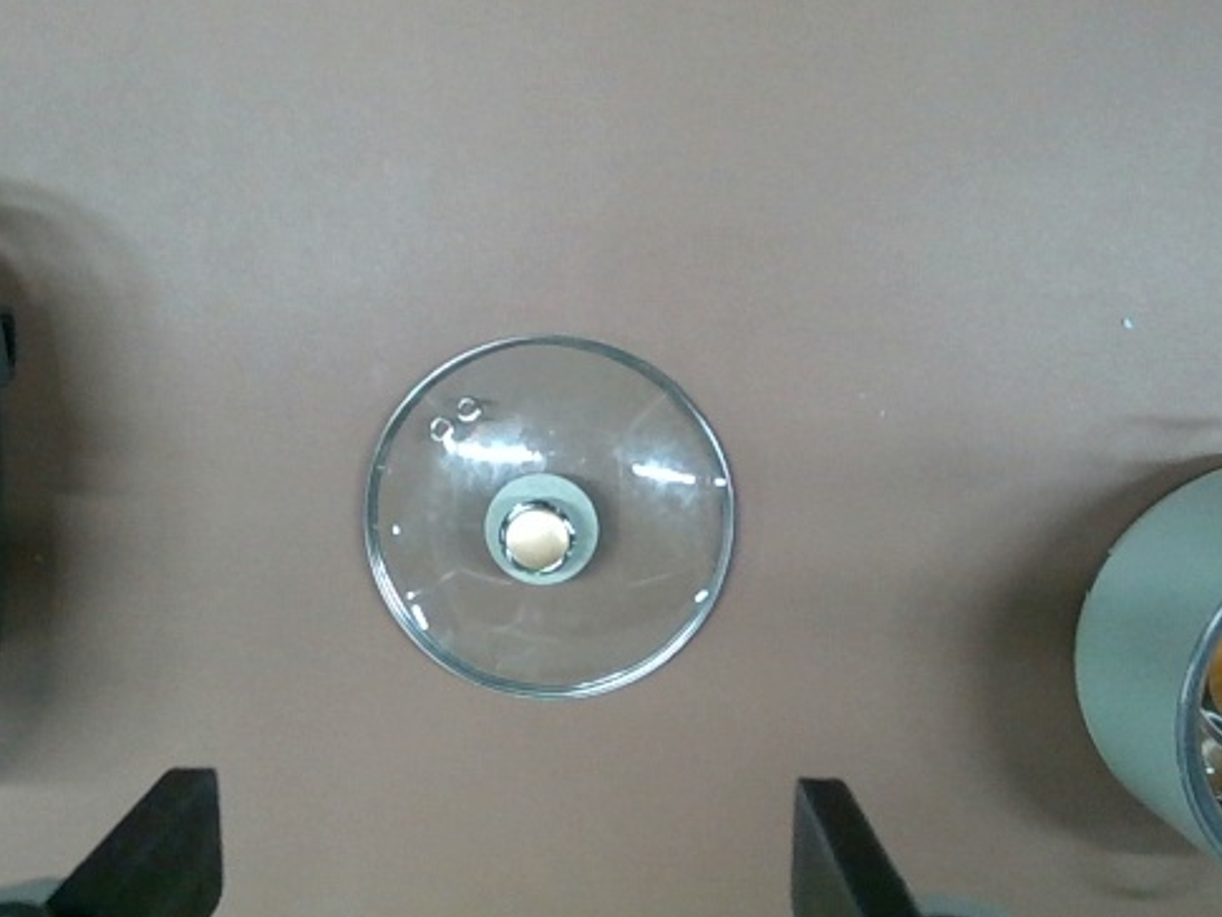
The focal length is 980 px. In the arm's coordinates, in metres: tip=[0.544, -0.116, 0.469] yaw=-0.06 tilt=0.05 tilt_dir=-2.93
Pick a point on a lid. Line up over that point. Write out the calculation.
Lid: pixel (548, 495)
Spot straight below the gripper: (590, 483)
Error right in the image ≈ -0.025 m
Error up in the image ≈ -0.001 m
Image right, in the arm's axes = (cos(yaw), sin(yaw)) = (cos(-0.06), sin(-0.06)) = (0.998, -0.060)
Image up, in the arm's axes = (-sin(yaw), cos(yaw)) = (0.060, 0.998)
Move = error right * image right + error up * image up = -0.025 * (0.998, -0.060) + (-0.001) * (0.060, 0.998) = (-0.025, 0.001) m
New position = tip + move = (0.544, -0.116) + (-0.025, 0.001) = (0.519, -0.115) m
Distance to move = sqrt((-0.025)^2 + 0.001^2) = 0.025 m
Lined up before the move (within 0.02 m)? 0.025 >= 0.02, so no
